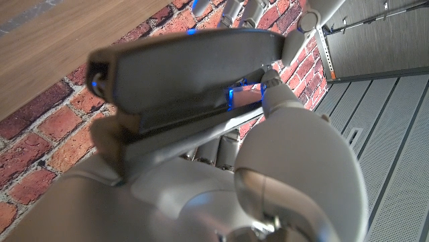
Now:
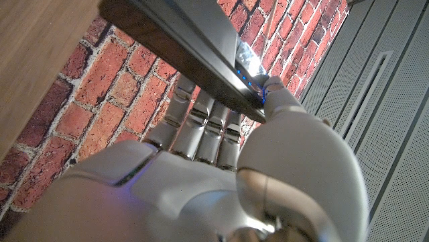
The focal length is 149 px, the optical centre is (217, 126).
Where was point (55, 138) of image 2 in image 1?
[33, 135]
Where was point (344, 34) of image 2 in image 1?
[324, 106]
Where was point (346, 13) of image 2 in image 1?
[326, 89]
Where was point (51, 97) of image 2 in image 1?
[47, 96]
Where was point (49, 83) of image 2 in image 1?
[51, 83]
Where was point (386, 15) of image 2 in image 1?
[358, 99]
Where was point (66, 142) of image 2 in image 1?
[43, 141]
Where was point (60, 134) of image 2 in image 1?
[40, 132]
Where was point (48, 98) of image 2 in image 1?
[44, 96]
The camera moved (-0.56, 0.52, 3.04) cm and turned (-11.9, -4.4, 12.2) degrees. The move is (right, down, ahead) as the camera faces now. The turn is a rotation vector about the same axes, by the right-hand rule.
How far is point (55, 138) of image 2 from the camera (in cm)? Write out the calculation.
Match in image 1: (33, 135)
Lens distortion: small
With the camera's turn undone = (33, 135) rotated by (11.9, 4.4, -12.2) degrees = (64, 139)
Disparity in x = 64 - 55 = 9 px, too small to triangulate
Depth by eye ≈ 41.3 cm
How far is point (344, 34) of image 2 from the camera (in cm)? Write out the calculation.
Match in image 1: (324, 106)
Lens distortion: small, but non-square pixels can throw off triangulation
Depth by eye ≈ 152.0 cm
